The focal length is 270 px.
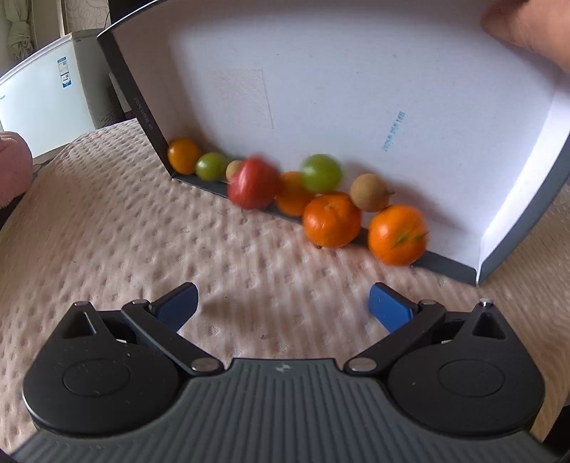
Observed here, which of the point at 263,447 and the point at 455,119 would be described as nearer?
the point at 263,447

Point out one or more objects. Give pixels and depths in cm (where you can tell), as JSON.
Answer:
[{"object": "quilted mattress", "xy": [106, 232], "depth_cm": 20.9}, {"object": "blurred red tomato", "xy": [253, 183], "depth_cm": 18.7}, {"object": "white box", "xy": [356, 89], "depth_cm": 13.2}, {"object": "white appliance", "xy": [46, 99]}, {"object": "green fruit", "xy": [210, 165], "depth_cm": 22.3}, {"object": "brown longan", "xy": [370, 192], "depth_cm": 15.6}]

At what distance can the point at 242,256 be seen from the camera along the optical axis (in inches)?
7.28

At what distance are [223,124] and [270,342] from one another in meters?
0.167

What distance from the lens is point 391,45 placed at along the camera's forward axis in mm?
103

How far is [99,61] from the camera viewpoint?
124.8 centimetres

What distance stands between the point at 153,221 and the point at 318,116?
16.3 cm

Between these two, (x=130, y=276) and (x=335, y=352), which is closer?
(x=335, y=352)

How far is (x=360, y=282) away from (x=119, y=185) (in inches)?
10.82

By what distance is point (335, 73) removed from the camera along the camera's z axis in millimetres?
130

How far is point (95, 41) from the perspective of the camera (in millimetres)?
1126

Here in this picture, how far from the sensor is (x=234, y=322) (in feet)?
0.483

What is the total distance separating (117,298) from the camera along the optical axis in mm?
157

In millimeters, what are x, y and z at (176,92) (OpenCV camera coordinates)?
(-93, -113, 196)

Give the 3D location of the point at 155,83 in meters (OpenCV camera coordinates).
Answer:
(-0.116, -0.126, 0.195)

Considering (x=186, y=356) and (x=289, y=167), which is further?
(x=289, y=167)

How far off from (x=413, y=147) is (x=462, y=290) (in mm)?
103

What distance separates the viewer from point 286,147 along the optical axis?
0.624 ft
